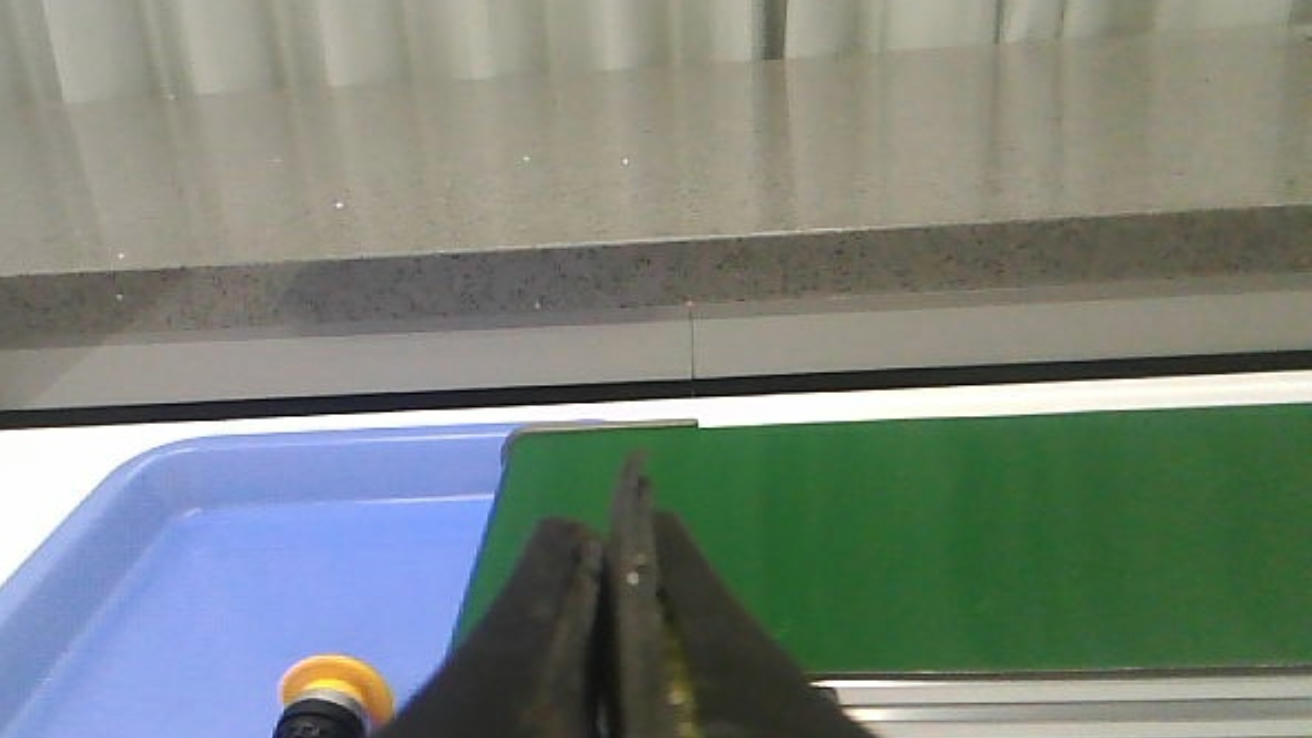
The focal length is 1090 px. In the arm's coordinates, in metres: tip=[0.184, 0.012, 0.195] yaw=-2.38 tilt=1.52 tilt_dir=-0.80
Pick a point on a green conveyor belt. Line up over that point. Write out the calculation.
Green conveyor belt: at (914, 541)
Going straight down, the gripper lands: below the picture
Error right in the picture ≈ 0.096 m
Error up in the picture ≈ 0.202 m
Picture right, in the arm's axes = (cos(yaw), sin(yaw)) = (cos(-2.38), sin(-2.38)) = (-0.724, -0.690)
Picture up, in the arm's axes = (-sin(yaw), cos(yaw)) = (0.690, -0.724)
Move = error right × picture right + error up × picture up = 0.096 × (-0.724, -0.690) + 0.202 × (0.690, -0.724) = (0.070, -0.212) m
Target = tip + move = (0.184, 0.012) + (0.070, -0.212) = (0.254, -0.200) m
Length of the move = √(0.070² + (-0.212)²) = 0.223 m
Lined up to begin with (within 0.02 m)? 0.223 ≥ 0.02, so no
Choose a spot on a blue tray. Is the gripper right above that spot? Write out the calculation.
Blue tray: at (136, 583)
Going straight down, the gripper lands: below the picture
Error right in the picture ≈ -0.209 m
Error up in the picture ≈ 0.301 m
Picture right, in the arm's axes = (cos(yaw), sin(yaw)) = (cos(-2.38), sin(-2.38)) = (-0.724, -0.690)
Picture up, in the arm's axes = (-sin(yaw), cos(yaw)) = (0.690, -0.724)
Move = error right × picture right + error up × picture up = -0.209 × (-0.724, -0.690) + 0.301 × (0.690, -0.724) = (0.359, -0.074) m
Target = tip + move = (0.184, 0.012) + (0.359, -0.074) = (0.543, -0.062) m
Length of the move = √(0.359² + (-0.074)²) = 0.367 m
Lined up (within 0.02 m)? 0.367 ≥ 0.02, so no
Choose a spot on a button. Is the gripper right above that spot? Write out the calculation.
Button: at (315, 705)
Going straight down, the gripper lands: below the picture
Error right in the picture ≈ -0.098 m
Error up in the picture ≈ 0.183 m
Picture right, in the arm's axes = (cos(yaw), sin(yaw)) = (cos(-2.38), sin(-2.38)) = (-0.724, -0.690)
Picture up, in the arm's axes = (-sin(yaw), cos(yaw)) = (0.690, -0.724)
Move = error right × picture right + error up × picture up = -0.098 × (-0.724, -0.690) + 0.183 × (0.690, -0.724) = (0.197, -0.065) m
Target = tip + move = (0.184, 0.012) + (0.197, -0.065) = (0.381, -0.053) m
Length of the move = √(0.197² + (-0.065)²) = 0.207 m
Lined up (within 0.02 m)? 0.207 ≥ 0.02, so no
